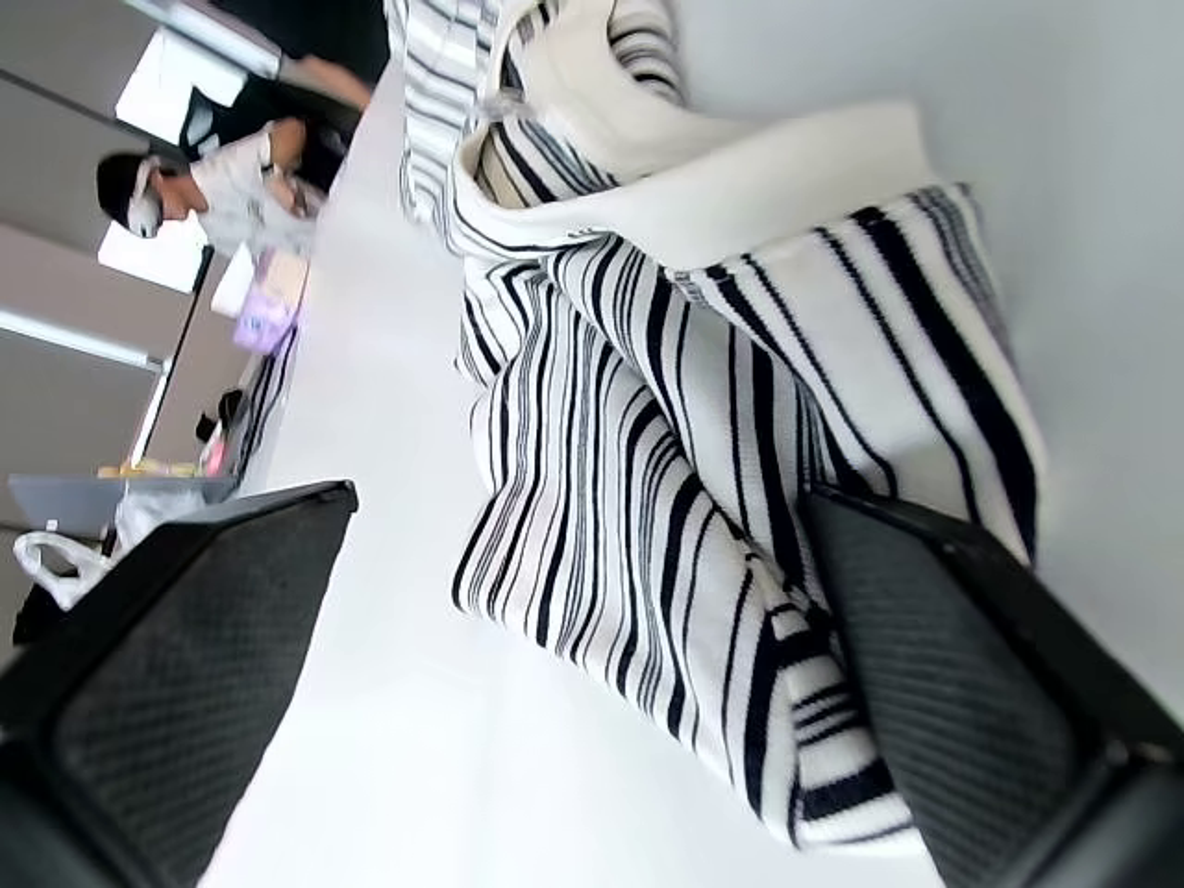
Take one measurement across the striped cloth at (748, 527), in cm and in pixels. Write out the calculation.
Real size ≈ 15.4 cm
Opposite edges: (697, 112), (788, 843)
Size in pixels = √((788 - 697)² + (843 - 112)²) = 737 px
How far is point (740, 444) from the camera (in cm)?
9.5
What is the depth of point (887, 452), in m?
0.08
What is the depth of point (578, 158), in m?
0.16
